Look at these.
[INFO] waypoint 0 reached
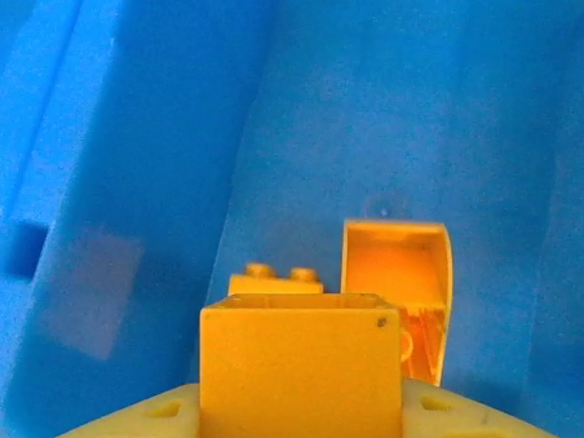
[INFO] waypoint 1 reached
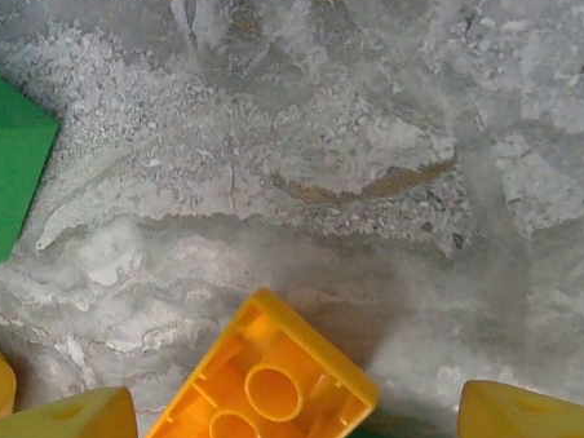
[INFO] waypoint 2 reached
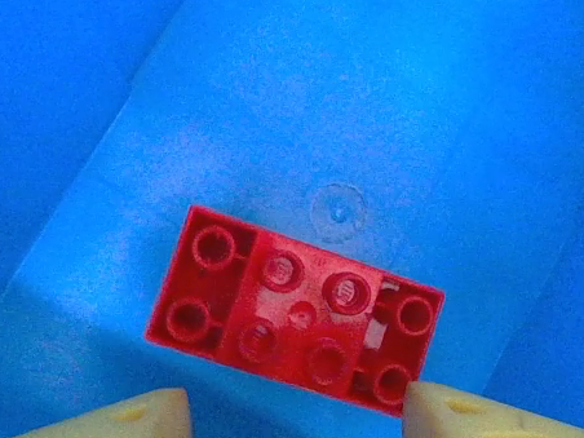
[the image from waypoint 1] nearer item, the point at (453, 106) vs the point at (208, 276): point at (453, 106)
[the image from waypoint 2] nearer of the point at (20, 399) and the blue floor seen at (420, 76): point at (20, 399)
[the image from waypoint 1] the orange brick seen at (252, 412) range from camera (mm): 108
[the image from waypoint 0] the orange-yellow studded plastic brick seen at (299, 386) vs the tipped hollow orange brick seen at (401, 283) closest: orange-yellow studded plastic brick
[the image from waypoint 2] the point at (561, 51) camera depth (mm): 153
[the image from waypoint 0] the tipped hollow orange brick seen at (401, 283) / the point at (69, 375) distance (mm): 97
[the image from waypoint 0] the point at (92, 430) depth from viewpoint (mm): 72
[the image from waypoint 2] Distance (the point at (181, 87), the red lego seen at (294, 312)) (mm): 65
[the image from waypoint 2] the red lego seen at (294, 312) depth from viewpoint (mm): 115
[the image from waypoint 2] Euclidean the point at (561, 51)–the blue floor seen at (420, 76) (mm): 47
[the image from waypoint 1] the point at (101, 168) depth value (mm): 134
